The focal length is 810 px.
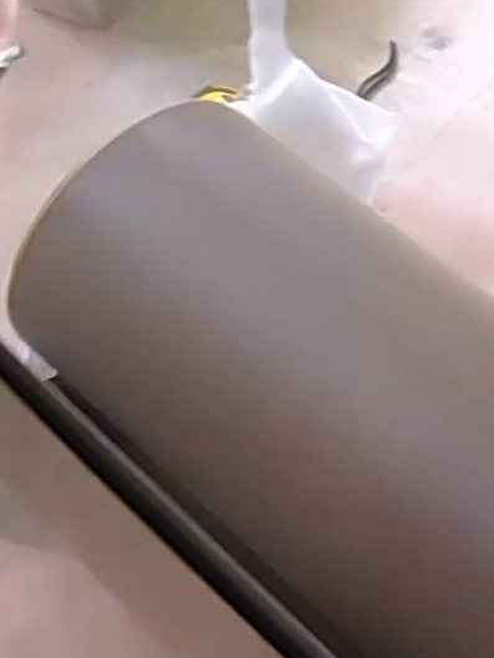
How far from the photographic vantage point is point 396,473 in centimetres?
44.2

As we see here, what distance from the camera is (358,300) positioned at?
477 millimetres

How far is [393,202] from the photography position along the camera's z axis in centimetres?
69.3

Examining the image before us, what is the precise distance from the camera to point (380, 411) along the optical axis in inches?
17.68

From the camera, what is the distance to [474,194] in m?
0.688

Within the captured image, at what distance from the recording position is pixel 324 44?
2.436 ft

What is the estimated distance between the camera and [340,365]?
1.516 ft

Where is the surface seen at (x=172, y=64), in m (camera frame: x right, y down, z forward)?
(-0.070, -0.255, 0.769)

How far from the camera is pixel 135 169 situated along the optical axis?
0.494 metres

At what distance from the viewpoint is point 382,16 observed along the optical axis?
75.3cm

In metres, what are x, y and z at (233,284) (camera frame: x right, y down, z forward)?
(-0.006, -0.028, 0.477)

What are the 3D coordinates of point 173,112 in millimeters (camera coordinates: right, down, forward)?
(-46, -140, 519)
